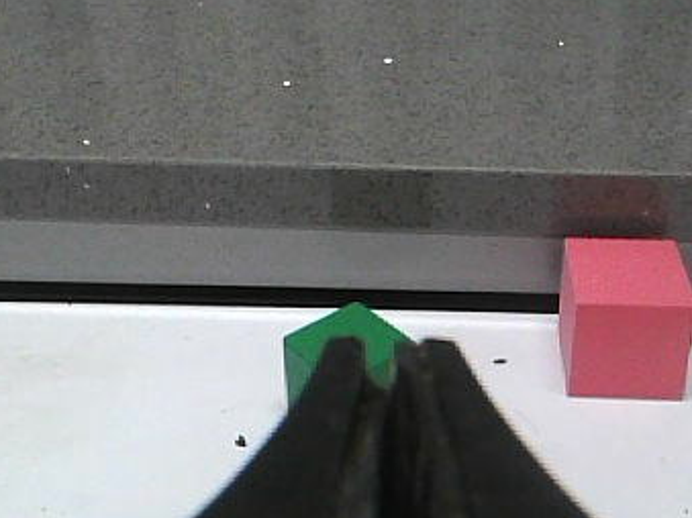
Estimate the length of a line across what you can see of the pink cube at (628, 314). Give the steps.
Actual size ≈ 8.2 cm
Endpoints: (628, 239), (628, 396)
Apparent size = 396 - 239 = 157 px
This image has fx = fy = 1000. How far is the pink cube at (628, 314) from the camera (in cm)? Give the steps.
Depth = focal length × actual size / apparent size = 1000 × 8.2 / 157 = 52.2 cm
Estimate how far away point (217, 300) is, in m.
0.60
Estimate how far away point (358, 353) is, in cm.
11.8
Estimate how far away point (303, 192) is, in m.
0.56
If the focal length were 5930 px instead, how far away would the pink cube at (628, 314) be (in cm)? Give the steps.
Depth = focal length × actual size / apparent size = 5930 × 8.2 / 157 = 309.7 cm
